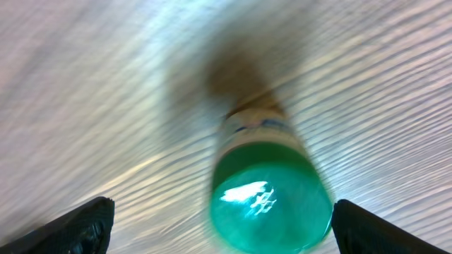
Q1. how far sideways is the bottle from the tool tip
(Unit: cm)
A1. Right: 2.2 cm.

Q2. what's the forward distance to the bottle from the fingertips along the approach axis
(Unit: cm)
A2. 1.1 cm.

